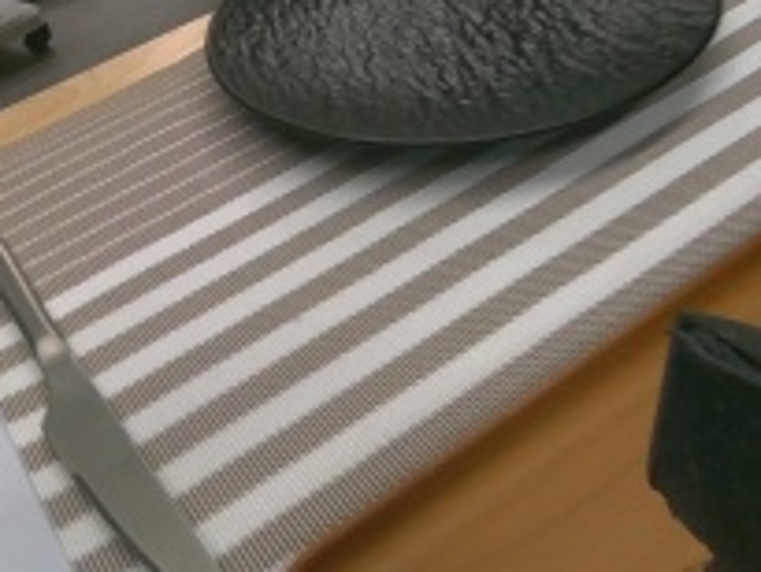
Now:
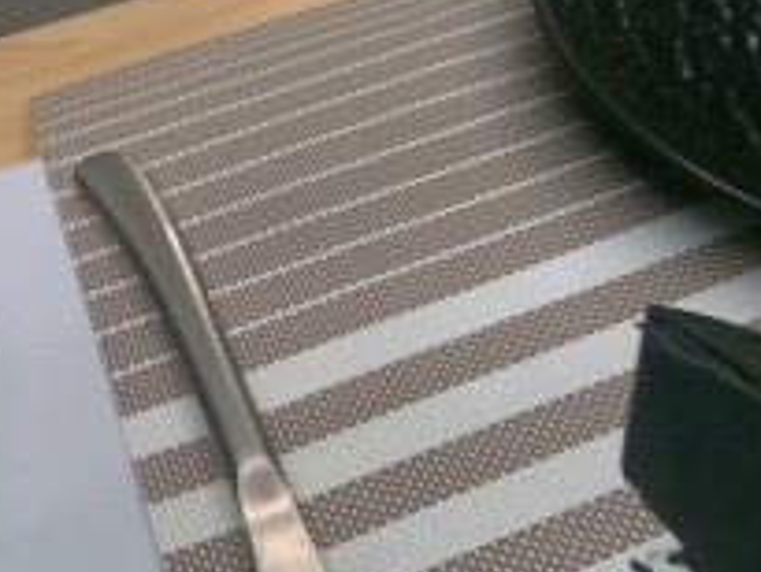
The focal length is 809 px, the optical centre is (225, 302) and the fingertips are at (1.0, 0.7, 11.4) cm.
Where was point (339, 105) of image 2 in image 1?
[107, 146]
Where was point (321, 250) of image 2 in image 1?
[92, 228]
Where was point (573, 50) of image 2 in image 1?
[229, 80]
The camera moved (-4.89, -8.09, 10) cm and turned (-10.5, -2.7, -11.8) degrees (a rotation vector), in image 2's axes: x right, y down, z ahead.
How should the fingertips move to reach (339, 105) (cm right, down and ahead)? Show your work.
In image 1: (107, 146)
Lens distortion: small
With the camera's turn undone = (107, 146) rotated by (10.5, 2.7, 11.8) degrees = (192, -32)
Shift in x = 192 − 339 = -147 px
Pixels from centre = 192 − 225 = -33 px
Depth = (focal length × move right − pixels from centre × move ahead) ÷ shift = (809 × (-4.89) − (-33) × 10) ÷ (-147) = (-3956.01 − (-330)) ÷ (-147) = -3626.01 ÷ (-147) = 24.7 cm
Right of the camera = (x − centre x) × depth ÷ focal length = (339 − 225) × 24.7 ÷ 809 = 3.5 cm
Down from the camera = (y − centre y) × depth ÷ focal length = (105 − 302) × 24.7 ÷ 809 = -6.0 cm
From the fingertips = (right, down, depth) − fingertips = (3.5, -6.0, 24.7) − (1.0, 0.7, 11.4) = (2.5, -6.7, 13.3) cm
Between the fingers? no
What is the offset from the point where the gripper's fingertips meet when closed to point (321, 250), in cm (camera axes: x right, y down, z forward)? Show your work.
In image 1: (92, 228)
Lens distortion: small
With the camera's turn undone = (92, 228) rotated by (10.5, 2.7, 11.8) degrees = (161, 53)
Shift in y = 53 − 250 = -197 px
Pixels from centre = 53 − 302 = -249 px
Depth = (focal length × move down − pixels from centre × move ahead) ÷ shift = (809 × (-8.09) − (-249) × 10) ÷ (-197) = (-6544.81 − (-2490)) ÷ (-197) = -4054.81 ÷ (-197) = 20.6 cm
Right of the camera = (x − centre x) × depth ÷ focal length = (321 − 225) × 20.6 ÷ 809 = 2.4 cm
Down from the camera = (y − centre y) × depth ÷ focal length = (250 − 302) × 20.6 ÷ 809 = -1.3 cm
From the fingertips = (right, down, depth) − fingertips = (2.4, -1.3, 20.6) − (1.0, 0.7, 11.4) = (1.4, -2.0, 9.2) cm
Between the fingers? no
